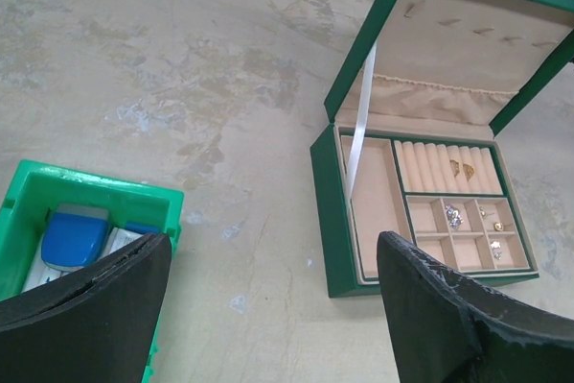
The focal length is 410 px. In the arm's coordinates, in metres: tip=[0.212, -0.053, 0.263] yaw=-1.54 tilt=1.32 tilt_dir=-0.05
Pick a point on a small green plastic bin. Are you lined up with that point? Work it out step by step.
Small green plastic bin: pixel (46, 186)
Spot straight below the gripper: (189, 325)
Gap right in the image ≈ -0.125 m
Gap up in the image ≈ 0.085 m
Image right, in the arm's axes = (cos(yaw), sin(yaw)) = (cos(-1.54), sin(-1.54)) = (0.031, -1.000)
Image up, in the arm's axes = (-sin(yaw), cos(yaw)) = (1.000, 0.031)
Move = gap right * image right + gap up * image up = -0.125 * (0.031, -1.000) + 0.085 * (1.000, 0.031) = (0.081, 0.128) m
Target = tip + move = (0.212, -0.053) + (0.081, 0.128) = (0.293, 0.075) m
Length of the move = sqrt(0.081^2 + 0.128^2) = 0.151 m
Lined up (within 0.02 m)? 0.151 >= 0.02, so no
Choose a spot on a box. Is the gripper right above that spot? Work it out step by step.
Box: pixel (469, 37)
Spot straight below the gripper: (189, 325)
Gap right in the image ≈ 0.217 m
Gap up in the image ≈ 0.254 m
Image right, in the arm's axes = (cos(yaw), sin(yaw)) = (cos(-1.54), sin(-1.54)) = (0.031, -1.000)
Image up, in the arm's axes = (-sin(yaw), cos(yaw)) = (1.000, 0.031)
Move = gap right * image right + gap up * image up = 0.217 * (0.031, -1.000) + 0.254 * (1.000, 0.031) = (0.261, -0.209) m
Target = tip + move = (0.212, -0.053) + (0.261, -0.209) = (0.473, -0.262) m
Length of the move = sqrt(0.261^2 + (-0.209)^2) = 0.334 m
Lined up (within 0.02 m)? 0.334 >= 0.02, so no
